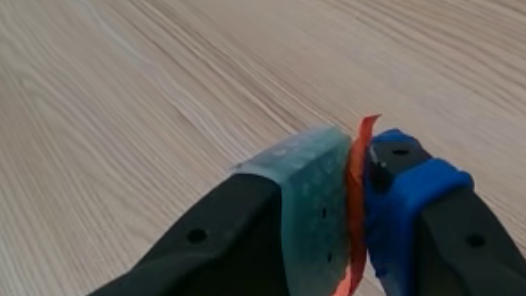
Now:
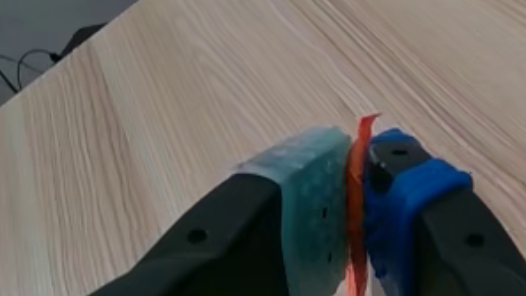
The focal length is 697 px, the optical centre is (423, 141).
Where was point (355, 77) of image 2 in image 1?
[191, 86]
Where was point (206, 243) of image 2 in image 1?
on the gripper
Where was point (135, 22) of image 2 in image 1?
out of view
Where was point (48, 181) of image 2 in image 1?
out of view
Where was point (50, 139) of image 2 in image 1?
out of view
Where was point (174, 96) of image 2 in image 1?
out of view
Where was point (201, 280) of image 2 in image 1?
on the gripper
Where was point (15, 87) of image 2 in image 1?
out of view
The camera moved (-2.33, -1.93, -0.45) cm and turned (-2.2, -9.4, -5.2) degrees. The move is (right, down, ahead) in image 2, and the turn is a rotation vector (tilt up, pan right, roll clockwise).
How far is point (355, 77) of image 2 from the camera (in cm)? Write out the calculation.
Match in image 1: (191, 86)
Lens distortion: small
Without the rotation = (191, 86) rotated by (2.2, 9.4, 5.2) degrees = (318, 47)
Disparity in x = 318 - 355 = -37 px
Pixels from centre = 318 - 423 = -105 px
Depth = (focal length · move right - pixels from centre · move ahead) / disparity = (697 · (-2.33) - (-105) · (-0.45)) / (-37) = (-1624.01 - 47.25) / (-37) = -1671.26 / (-37) = 45.2 cm
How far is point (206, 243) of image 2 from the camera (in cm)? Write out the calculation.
Match in image 1: it moves with the camera, so can't triangulate
Depth ≈ 8.7 cm
